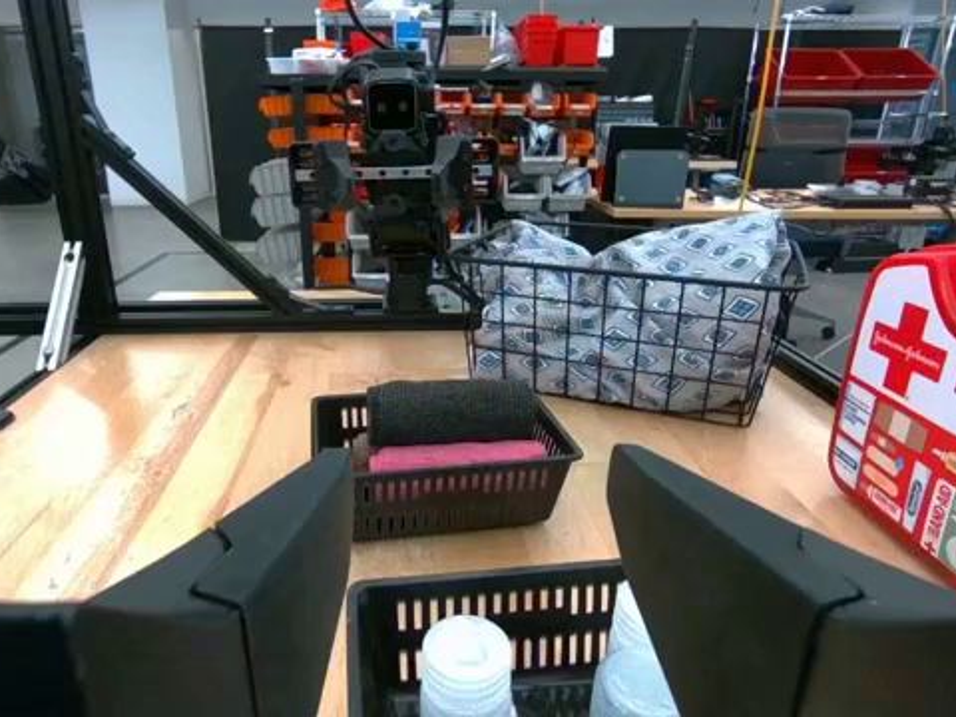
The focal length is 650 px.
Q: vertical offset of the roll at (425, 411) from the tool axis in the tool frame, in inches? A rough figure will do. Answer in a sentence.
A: The up/down move of the end effector in its own frame that lines it up with the roll at (425, 411) is 4 in down.
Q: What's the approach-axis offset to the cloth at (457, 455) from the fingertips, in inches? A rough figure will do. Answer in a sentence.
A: The approach depth from the fingertips to the cloth at (457, 455) is about 10 in.
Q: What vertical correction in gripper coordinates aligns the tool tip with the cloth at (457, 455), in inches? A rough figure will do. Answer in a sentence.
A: In the gripper's frame, the vertical correction needed to align with the cloth at (457, 455) is 5 in down.
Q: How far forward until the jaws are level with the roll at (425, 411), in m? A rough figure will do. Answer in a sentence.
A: The fingertips would draw level with the roll at (425, 411) after a forward move of 0.26 m.
